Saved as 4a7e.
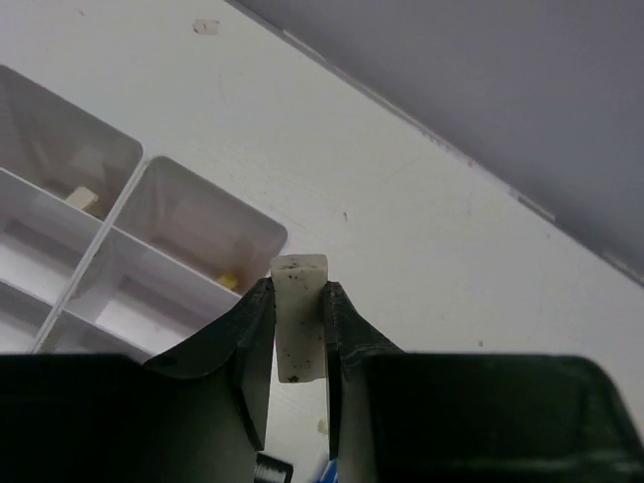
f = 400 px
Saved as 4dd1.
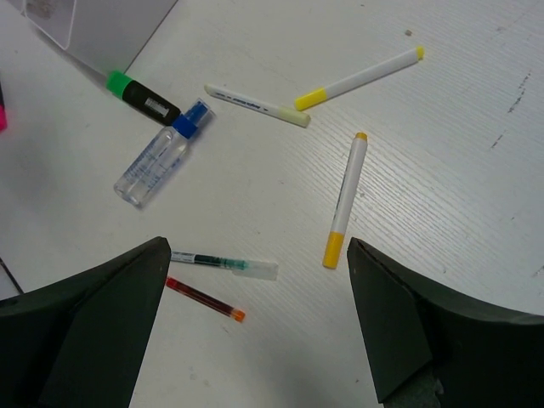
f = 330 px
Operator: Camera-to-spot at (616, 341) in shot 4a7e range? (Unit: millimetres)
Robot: 511 mm.
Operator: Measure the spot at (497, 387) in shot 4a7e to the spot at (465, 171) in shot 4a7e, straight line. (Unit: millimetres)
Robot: That's roughly 526 mm.
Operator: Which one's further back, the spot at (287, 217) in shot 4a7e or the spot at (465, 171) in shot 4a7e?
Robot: The spot at (465, 171) in shot 4a7e is the farther one.
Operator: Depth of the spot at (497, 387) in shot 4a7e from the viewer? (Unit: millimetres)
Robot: It's 32 mm away.
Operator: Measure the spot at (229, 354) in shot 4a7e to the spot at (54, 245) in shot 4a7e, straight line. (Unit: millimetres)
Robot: Best guess: 304 mm.
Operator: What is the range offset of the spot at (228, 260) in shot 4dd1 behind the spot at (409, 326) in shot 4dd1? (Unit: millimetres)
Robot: That's about 232 mm.
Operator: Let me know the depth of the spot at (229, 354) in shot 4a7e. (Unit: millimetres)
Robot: Estimated at 78 mm.
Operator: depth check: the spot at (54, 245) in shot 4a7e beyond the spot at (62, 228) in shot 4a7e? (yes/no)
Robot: yes
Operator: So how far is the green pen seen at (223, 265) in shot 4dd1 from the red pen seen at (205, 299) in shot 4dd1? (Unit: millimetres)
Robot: Just about 38 mm.
